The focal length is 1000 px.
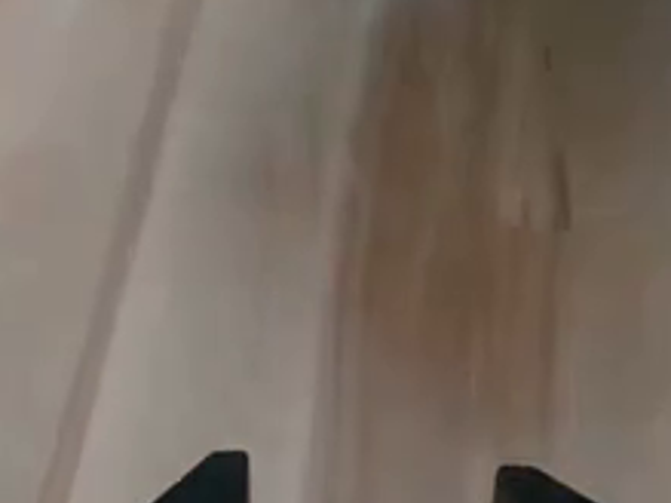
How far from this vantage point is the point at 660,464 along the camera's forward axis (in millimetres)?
212

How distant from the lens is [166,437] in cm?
21.5

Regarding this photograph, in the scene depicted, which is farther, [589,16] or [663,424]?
[589,16]

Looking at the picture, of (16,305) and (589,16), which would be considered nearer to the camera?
(16,305)

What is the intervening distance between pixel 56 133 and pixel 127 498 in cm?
10.6

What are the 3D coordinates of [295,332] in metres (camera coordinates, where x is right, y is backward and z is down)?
(-0.010, -0.230, 0.019)

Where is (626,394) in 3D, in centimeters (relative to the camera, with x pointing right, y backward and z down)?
(6.4, -22.2, 3.2)

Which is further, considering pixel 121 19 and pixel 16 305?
pixel 121 19

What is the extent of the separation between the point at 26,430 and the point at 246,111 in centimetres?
10.4

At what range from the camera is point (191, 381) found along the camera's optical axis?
0.223 metres

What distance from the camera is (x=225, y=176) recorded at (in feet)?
0.840

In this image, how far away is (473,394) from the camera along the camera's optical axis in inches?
8.72

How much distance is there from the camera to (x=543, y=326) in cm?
23.2

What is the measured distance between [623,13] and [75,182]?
0.160 meters

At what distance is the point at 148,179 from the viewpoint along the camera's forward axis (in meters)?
0.255

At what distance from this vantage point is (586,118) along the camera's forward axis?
0.878 feet

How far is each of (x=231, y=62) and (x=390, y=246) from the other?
0.075 m

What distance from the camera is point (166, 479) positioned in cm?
20.9

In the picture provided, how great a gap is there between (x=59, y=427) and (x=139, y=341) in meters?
0.027

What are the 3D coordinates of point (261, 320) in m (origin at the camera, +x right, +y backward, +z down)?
(-0.018, -0.232, 0.017)

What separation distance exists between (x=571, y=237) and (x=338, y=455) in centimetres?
8.1
